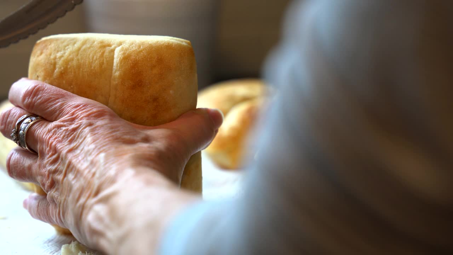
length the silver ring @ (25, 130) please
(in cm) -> 2
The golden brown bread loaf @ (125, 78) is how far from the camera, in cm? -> 37
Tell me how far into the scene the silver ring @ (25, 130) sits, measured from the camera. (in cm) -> 36
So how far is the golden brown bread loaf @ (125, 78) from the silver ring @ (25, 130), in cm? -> 7
